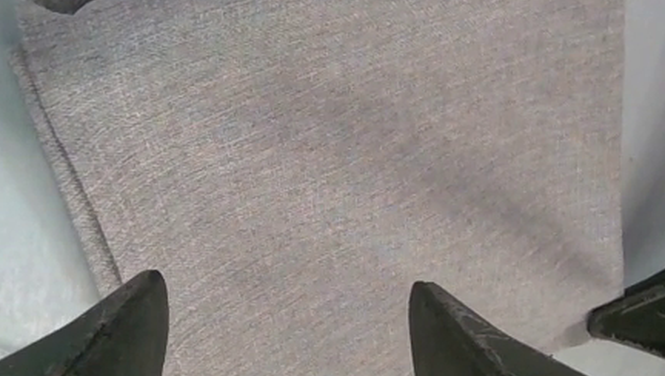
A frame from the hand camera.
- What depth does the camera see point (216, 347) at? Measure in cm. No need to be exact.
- The camera is 23 centimetres from point (216, 347).
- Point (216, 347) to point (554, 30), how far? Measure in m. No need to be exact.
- My estimate is 0.19 metres.
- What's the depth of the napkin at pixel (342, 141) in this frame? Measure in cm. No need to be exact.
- The depth is 24 centimetres.
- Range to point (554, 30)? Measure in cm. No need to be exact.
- Close to 28 centimetres.
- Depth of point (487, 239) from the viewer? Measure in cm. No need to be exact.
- I'd estimate 30 centimetres.
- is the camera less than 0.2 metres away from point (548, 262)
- No
